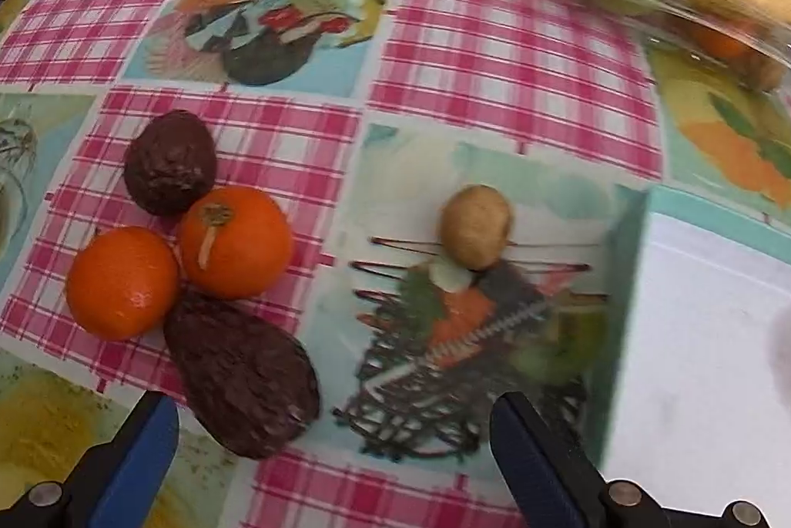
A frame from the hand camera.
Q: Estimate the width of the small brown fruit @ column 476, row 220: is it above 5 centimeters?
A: No
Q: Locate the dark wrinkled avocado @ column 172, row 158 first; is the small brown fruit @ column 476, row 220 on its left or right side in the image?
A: Right
